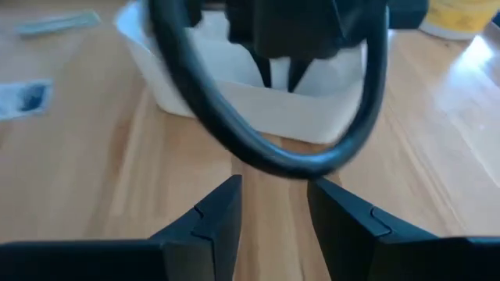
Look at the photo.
Q1. Left/right offset of the white bin at (308,115) with respect to the end effector? Tell me briefly.
A1. Around 0.029 meters right.

Q2. How far forward, along the gripper's axis, is the white bin at (308,115) from the tips of the jaws? Answer in a sentence.
A2. It's 0.092 meters.

Q3. Seen from my wrist camera, is the white bin at (308,115) above or below my line, and how far? Tell me briefly.
A3. Around 0.006 meters up, I think.

